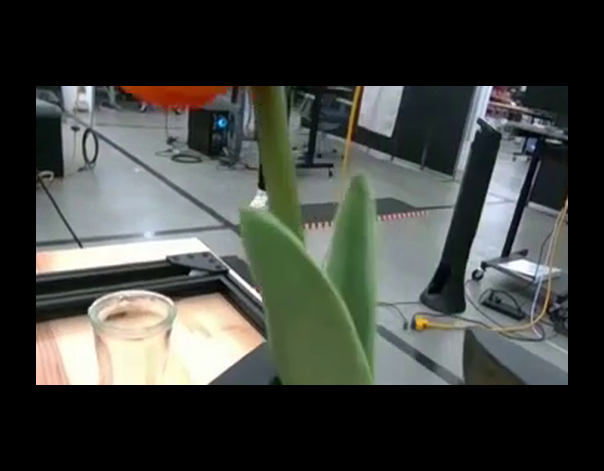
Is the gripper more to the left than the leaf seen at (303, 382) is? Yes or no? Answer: no
